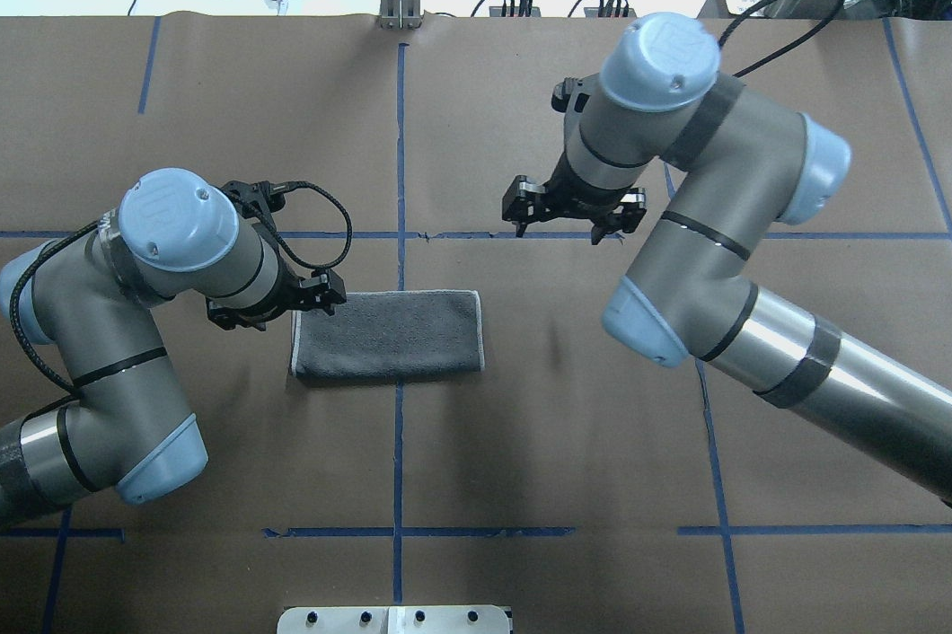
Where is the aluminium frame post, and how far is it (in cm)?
(400, 7), 99.1 cm
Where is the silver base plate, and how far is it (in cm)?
(295, 619), 70.9 cm
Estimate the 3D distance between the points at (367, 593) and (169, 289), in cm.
43.8
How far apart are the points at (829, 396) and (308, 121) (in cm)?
77.5
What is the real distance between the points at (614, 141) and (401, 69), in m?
0.569
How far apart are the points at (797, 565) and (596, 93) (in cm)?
61.6
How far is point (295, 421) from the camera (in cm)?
80.3
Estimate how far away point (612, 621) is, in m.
0.723
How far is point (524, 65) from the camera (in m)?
1.011
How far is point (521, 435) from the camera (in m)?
0.795
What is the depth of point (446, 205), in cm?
91.5
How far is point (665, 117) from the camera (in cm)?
47.8
